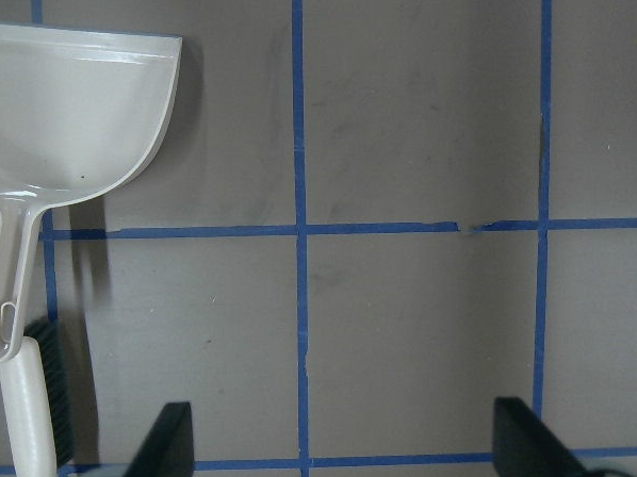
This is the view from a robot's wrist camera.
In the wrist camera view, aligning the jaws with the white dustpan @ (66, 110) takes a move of twenty-four centimetres to the left and fifteen centimetres up.
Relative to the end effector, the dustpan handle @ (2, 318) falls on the left.
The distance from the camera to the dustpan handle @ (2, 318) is forty centimetres.
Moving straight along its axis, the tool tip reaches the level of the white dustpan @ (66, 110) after thirty-two centimetres.
